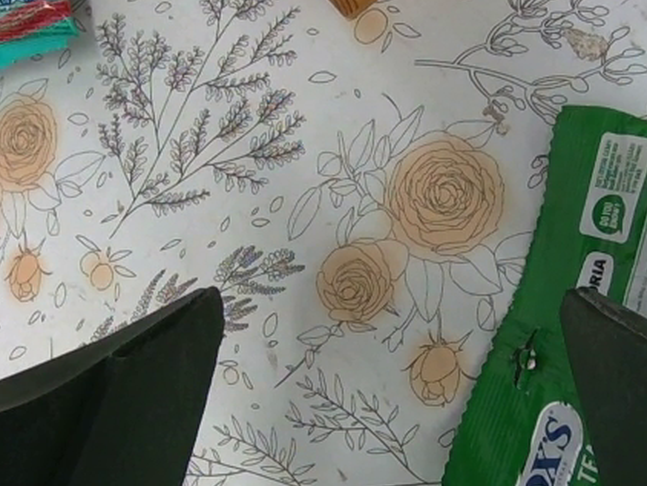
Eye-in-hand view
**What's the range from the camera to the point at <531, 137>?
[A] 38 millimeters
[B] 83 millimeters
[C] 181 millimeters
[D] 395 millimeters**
[C] 181 millimeters

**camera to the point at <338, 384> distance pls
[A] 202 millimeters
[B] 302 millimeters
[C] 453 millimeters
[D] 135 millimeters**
[A] 202 millimeters

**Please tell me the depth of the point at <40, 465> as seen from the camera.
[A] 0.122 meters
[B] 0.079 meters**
[B] 0.079 meters

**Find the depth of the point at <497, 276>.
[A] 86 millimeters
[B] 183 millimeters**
[B] 183 millimeters

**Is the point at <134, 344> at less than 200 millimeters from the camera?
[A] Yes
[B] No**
[A] Yes

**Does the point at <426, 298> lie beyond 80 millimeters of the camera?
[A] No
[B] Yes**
[B] Yes

